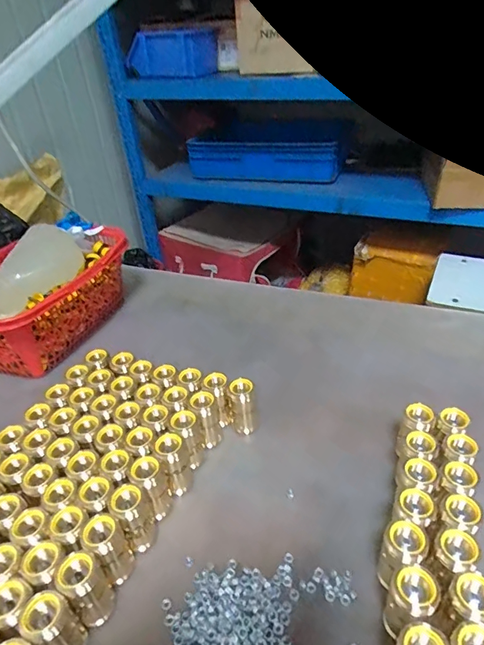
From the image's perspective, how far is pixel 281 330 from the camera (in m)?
0.662

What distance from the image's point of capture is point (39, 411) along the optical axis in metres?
0.474

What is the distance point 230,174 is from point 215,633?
4.078ft

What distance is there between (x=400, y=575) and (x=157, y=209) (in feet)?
4.756

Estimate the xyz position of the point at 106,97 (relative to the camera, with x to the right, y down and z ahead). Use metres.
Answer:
(-0.431, -0.717, 1.384)

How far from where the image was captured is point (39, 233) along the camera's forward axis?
64.5 centimetres

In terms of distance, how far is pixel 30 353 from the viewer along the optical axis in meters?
0.584

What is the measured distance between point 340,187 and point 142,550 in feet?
3.778

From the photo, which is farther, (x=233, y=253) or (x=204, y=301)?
(x=233, y=253)

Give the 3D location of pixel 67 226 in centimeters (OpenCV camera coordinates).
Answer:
(-29.0, -16.0, 72.6)

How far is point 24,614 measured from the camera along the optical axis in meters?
0.314

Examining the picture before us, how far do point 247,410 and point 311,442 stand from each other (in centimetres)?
7.8

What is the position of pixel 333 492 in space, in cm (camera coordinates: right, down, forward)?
(9.1, 16.8, 42.9)

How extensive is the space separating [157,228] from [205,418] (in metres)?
1.263

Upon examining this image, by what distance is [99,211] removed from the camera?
1.530 m

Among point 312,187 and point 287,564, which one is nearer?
point 287,564

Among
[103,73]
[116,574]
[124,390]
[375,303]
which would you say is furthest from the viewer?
[103,73]

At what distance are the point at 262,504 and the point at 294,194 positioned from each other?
1113 millimetres

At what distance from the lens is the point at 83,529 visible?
361mm

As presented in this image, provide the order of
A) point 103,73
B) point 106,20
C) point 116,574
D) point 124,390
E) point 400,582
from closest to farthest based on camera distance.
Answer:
point 400,582, point 116,574, point 124,390, point 106,20, point 103,73

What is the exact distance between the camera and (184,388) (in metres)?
0.488

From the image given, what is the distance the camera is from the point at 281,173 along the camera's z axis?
1.337 m

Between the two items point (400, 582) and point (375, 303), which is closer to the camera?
point (400, 582)
